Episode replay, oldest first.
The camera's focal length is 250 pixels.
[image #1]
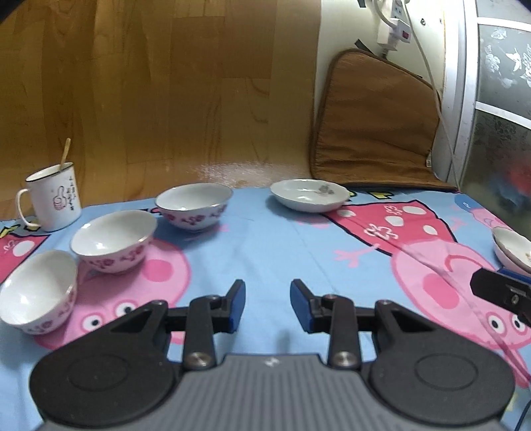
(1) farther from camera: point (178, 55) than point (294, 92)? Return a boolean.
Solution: False
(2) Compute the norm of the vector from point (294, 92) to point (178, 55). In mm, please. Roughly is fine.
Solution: 224 mm.
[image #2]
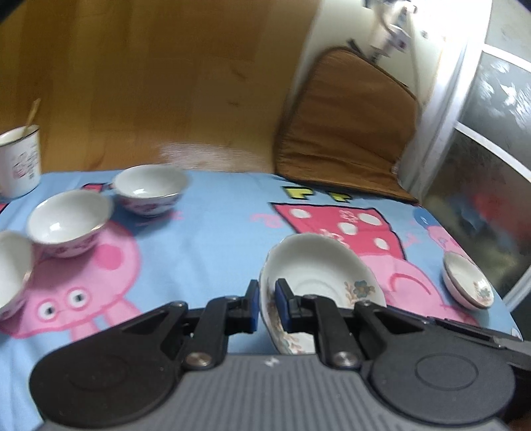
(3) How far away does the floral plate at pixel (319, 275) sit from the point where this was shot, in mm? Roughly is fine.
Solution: 179 mm.
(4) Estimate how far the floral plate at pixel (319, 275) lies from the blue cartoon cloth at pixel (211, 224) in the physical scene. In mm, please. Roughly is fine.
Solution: 148 mm.
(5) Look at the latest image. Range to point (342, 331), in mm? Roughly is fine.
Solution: 73 mm.
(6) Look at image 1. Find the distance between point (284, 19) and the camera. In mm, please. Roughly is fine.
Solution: 324 mm.
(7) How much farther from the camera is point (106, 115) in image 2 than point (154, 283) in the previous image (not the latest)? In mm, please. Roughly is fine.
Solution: 120 mm.
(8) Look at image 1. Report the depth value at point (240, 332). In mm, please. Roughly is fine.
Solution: 162 mm.
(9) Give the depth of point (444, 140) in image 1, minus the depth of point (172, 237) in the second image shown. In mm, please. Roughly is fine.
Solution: 304 mm.
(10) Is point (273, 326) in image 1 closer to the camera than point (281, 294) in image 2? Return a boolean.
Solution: False
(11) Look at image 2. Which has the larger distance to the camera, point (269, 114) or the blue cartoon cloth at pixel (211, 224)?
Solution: Point (269, 114).
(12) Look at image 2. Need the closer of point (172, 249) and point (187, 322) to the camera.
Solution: Point (187, 322).
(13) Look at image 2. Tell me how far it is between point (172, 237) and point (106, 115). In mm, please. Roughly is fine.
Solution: 278 mm.
